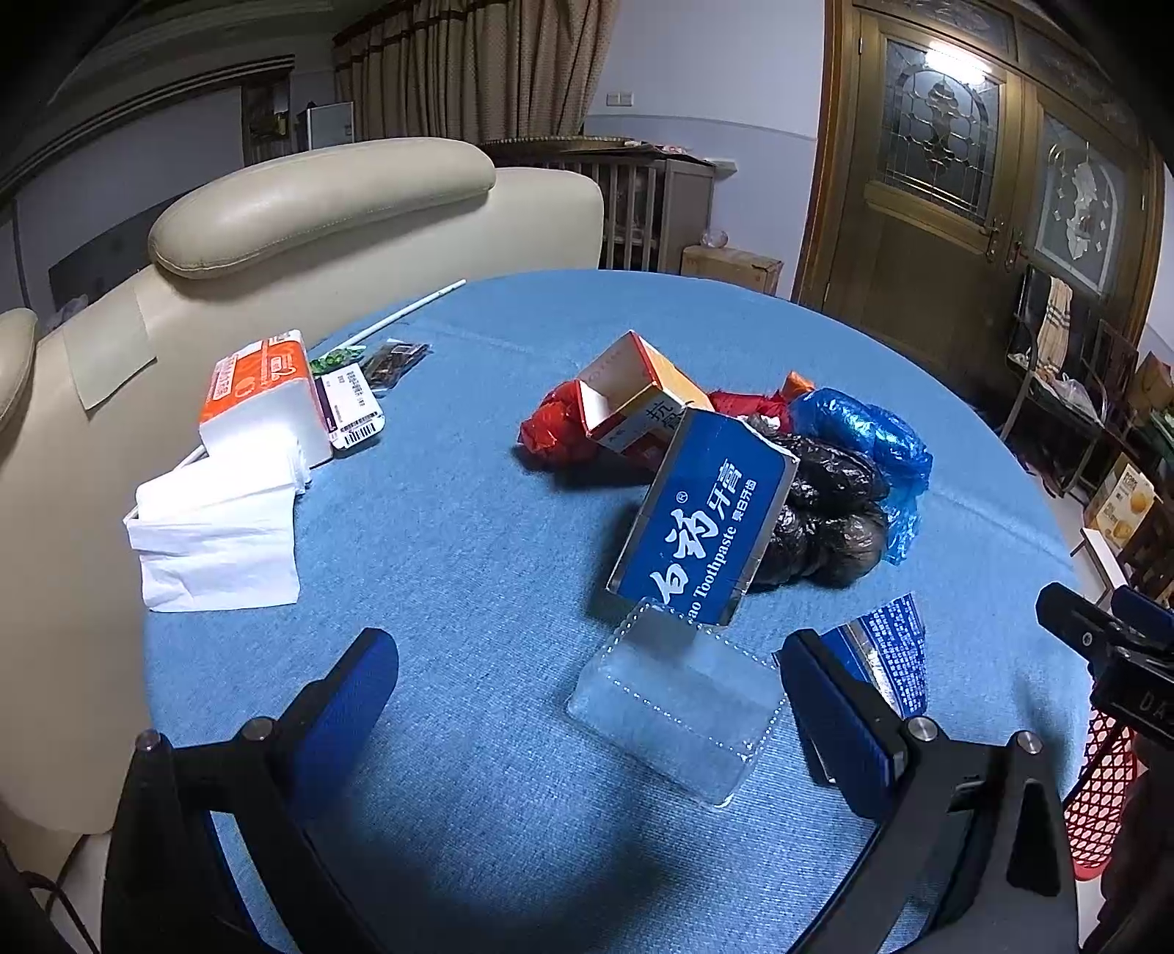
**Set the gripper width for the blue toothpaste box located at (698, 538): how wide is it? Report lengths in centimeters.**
5.5 cm

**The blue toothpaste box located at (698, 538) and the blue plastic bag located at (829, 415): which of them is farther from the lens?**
The blue plastic bag

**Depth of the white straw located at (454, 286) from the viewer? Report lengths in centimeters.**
59.7 cm

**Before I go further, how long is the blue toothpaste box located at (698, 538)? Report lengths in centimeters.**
8.3 cm

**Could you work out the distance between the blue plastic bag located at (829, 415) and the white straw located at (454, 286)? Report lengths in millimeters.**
571 mm

